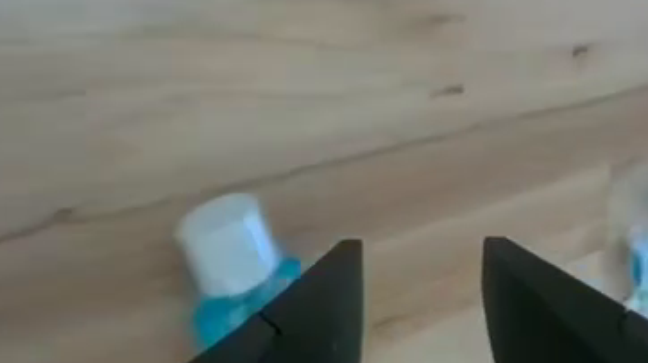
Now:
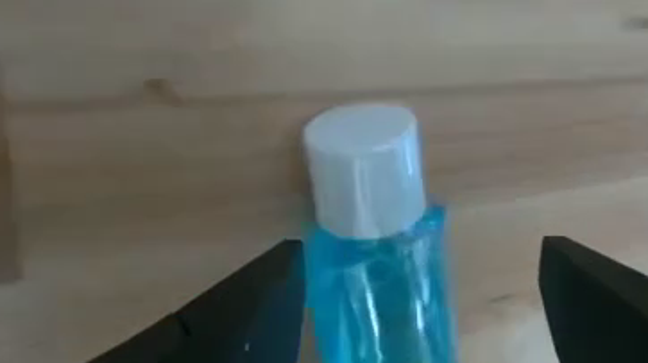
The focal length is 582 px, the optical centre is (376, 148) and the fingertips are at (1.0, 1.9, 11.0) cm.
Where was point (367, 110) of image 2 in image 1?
[225, 200]
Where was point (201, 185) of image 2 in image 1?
[108, 277]
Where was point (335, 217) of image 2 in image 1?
[208, 282]
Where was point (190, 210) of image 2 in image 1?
[103, 296]
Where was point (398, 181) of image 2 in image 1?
[248, 248]
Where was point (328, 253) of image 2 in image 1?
[208, 310]
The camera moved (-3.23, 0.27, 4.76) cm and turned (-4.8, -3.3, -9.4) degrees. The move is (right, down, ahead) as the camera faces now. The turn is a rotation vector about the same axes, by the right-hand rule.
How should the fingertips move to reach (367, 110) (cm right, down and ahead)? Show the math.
In image 1: (225, 200)
Lens distortion: small
With the camera's turn undone = (225, 200) rotated by (4.8, 3.3, 9.4) degrees = (258, 129)
Parallax in x = 258 − 367 = -109 px
Pixels from centre = 258 − 376 = -118 px
Depth = (focal length × move right − pixels from centre × move ahead) ÷ parallax = (582 × (-3.23) − (-118) × 4.76) ÷ (-109) = (-1879.86 − (-561.68)) ÷ (-109) = -1318.18 ÷ (-109) = 12.1 cm
Right of the camera = (x − centre x) × depth ÷ focal length = (367 − 376) × 12.1 ÷ 582 = -0.2 cm
Down from the camera = (y − centre y) × depth ÷ focal length = (110 − 148) × 12.1 ÷ 582 = -0.8 cm
Offset = (right, down, depth) − fingertips = (-0.2, -0.8, 12.1) − (1.0, 1.9, 11.0) = (-1.2, -2.7, 1.1) cm
Between the fingers? no
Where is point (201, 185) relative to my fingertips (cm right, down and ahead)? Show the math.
In image 1: (108, 277)
Lens distortion: small
With the camera's turn undone = (108, 277) rotated by (4.8, 3.3, 9.4) degrees = (138, 183)
Parallax in x = 138 − 201 = -63 px
Pixels from centre = 138 − 376 = -238 px
Depth = (focal length × move right − pixels from centre × move ahead) ÷ parallax = (582 × (-3.23) − (-238) × 4.76) ÷ (-63) = (-1879.86 − (-1132.88)) ÷ (-63) = -746.98 ÷ (-63) = 11.9 cm
Right of the camera = (x − centre x) × depth ÷ focal length = (201 − 376) × 11.9 ÷ 582 = -3.6 cm
Down from the camera = (y − centre y) × depth ÷ focal length = (185 − 148) × 11.9 ÷ 582 = 0.8 cm
Offset = (right, down, depth) − fingertips = (-3.6, 0.8, 11.9) − (1.0, 1.9, 11.0) = (-4.6, -1.1, 0.9) cm
Between the fingers? maybe
